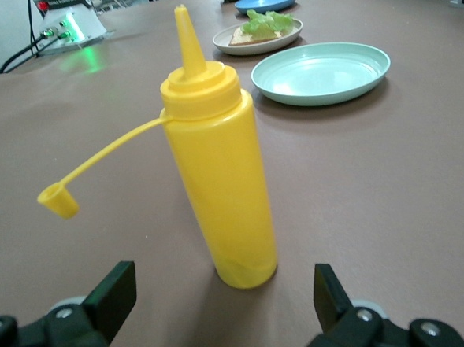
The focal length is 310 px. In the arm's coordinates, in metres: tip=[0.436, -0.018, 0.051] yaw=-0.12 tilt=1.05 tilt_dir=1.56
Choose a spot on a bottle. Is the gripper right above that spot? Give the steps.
Bottle: pixel (218, 182)
Where the gripper would land: (247, 319)
Offset right in the image ≈ 0.006 m (measured parallel to the ground, though from here the point appears left of the landing spot)
Offset up in the image ≈ 0.020 m
Image right, in the arm's axes = (cos(yaw), sin(yaw)) = (cos(-0.12), sin(-0.12)) = (0.993, -0.120)
Image up, in the arm's axes = (-sin(yaw), cos(yaw)) = (0.120, 0.993)
Move = offset right × image right + offset up × image up = 0.006 × (0.993, -0.120) + 0.020 × (0.120, 0.993) = (0.008, 0.019) m
Target = tip + move = (0.436, -0.018) + (0.008, 0.019) = (0.444, 0.001) m
Distance to move = √(0.008² + 0.019²) = 0.021 m
Lined up (within 0.02 m)? 0.021 ≥ 0.02, so no
